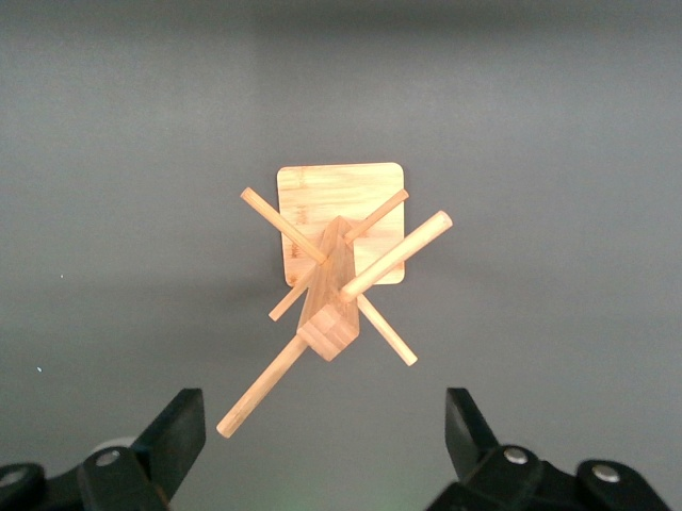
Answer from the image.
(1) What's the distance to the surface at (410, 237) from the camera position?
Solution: Approximately 22.2cm.
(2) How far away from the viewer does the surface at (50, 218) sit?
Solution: Approximately 55.5cm.
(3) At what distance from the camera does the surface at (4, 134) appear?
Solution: Approximately 53.1cm.
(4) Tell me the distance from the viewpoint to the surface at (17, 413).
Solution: Approximately 61.8cm.
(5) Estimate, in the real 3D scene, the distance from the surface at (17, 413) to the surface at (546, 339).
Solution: Approximately 79.5cm.
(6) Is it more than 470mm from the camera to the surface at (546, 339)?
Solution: Yes.
